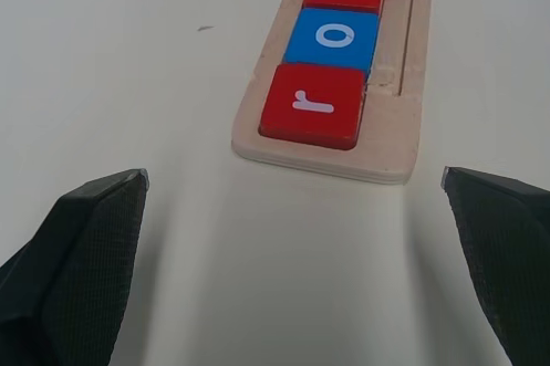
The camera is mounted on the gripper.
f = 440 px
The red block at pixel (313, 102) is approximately 3.0 centimeters in width.
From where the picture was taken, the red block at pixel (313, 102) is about 14.1 centimeters away.
